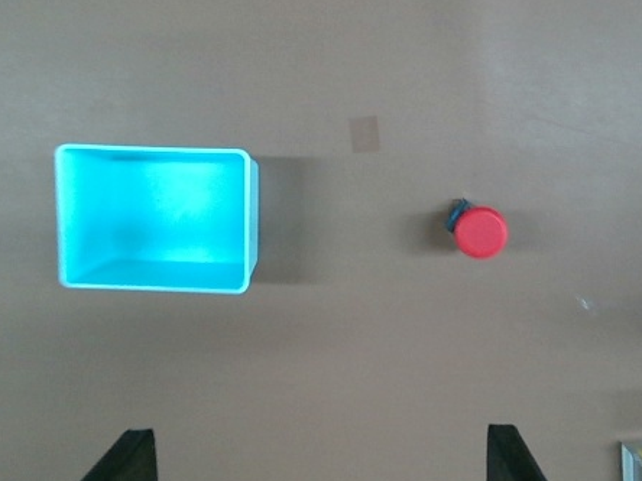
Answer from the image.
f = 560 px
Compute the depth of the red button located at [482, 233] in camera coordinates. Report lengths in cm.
40.7 cm
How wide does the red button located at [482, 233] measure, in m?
0.039 m
